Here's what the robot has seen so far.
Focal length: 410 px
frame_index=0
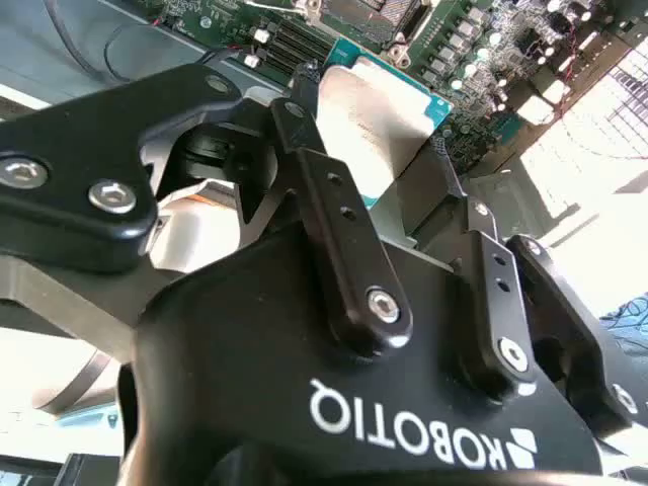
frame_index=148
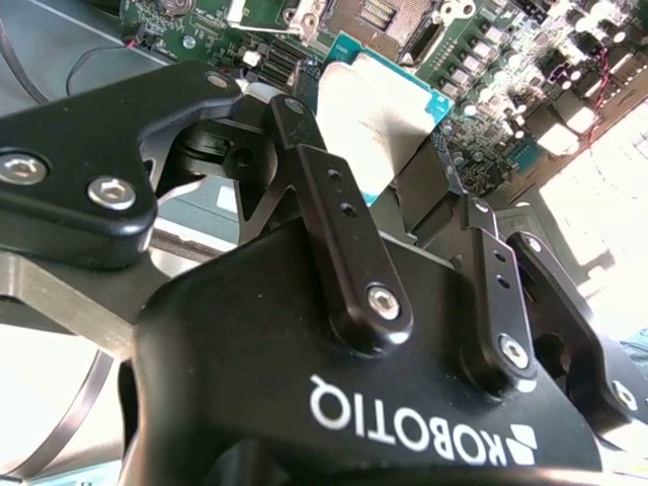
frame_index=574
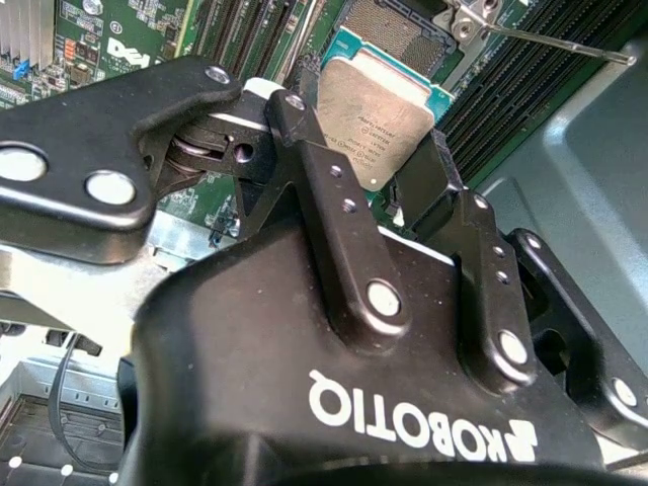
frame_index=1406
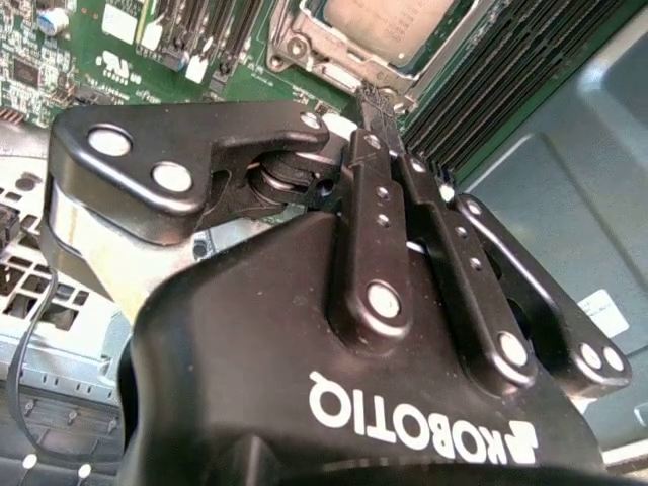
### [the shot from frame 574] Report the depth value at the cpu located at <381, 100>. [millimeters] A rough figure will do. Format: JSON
{"result_mm": 125}

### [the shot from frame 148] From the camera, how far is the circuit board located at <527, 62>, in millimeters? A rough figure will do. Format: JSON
{"result_mm": 267}

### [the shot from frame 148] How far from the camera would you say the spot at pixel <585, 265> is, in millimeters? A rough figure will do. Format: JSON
{"result_mm": 243}

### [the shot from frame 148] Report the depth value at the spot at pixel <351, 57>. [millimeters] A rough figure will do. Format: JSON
{"result_mm": 130}

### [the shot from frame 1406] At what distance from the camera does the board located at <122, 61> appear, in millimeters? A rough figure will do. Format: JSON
{"result_mm": 185}

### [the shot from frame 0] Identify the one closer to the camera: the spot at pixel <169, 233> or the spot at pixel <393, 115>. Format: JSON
{"result": "spot at pixel <393, 115>"}

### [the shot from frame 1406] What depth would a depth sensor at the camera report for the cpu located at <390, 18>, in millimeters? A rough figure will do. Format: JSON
{"result_mm": 161}

